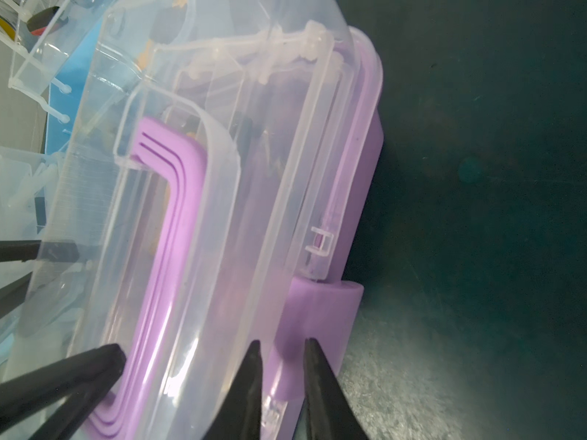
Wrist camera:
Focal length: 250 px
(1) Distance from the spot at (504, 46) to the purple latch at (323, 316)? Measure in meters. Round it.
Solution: It's about 0.19 m.
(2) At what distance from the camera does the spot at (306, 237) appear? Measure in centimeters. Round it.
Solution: 11 cm from the camera.
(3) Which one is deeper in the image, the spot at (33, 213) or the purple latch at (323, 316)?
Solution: The spot at (33, 213).
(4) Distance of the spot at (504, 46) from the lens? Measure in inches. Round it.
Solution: 6 in, roughly.
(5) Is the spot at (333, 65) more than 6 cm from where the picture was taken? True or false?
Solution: True
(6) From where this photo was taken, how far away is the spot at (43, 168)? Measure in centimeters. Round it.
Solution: I'd say 23 cm.
